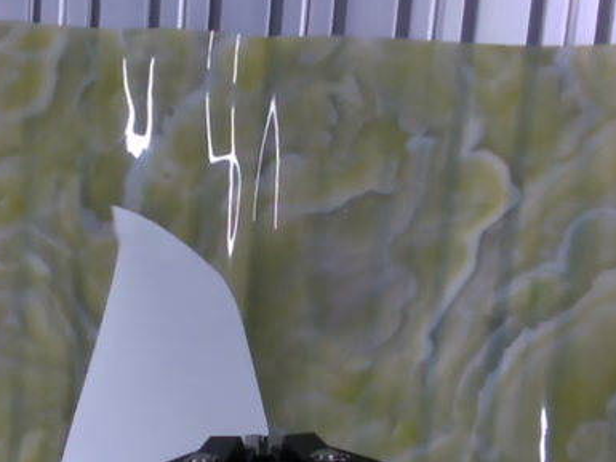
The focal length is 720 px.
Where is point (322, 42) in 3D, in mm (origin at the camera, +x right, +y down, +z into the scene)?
(9, -118, 461)

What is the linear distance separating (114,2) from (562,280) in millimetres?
337

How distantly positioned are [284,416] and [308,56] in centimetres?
23.5

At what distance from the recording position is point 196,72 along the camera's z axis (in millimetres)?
467

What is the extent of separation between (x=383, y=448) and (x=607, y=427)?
14.2 centimetres

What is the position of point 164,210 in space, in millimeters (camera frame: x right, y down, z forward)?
(-95, -14, 473)

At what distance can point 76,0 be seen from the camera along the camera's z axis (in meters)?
0.47

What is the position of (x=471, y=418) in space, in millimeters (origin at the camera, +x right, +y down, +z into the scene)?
(107, 123, 476)

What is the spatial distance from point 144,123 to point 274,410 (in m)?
0.21

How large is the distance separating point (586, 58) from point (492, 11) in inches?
2.50

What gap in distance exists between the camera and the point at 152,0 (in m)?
0.47

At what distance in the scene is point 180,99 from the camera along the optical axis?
469 mm

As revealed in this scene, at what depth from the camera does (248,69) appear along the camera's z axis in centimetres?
46.6

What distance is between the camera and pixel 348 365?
47.4cm

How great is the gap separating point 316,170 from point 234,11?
0.11 m

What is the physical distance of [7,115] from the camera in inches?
18.69

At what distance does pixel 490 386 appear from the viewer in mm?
474

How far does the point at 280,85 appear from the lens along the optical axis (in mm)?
465
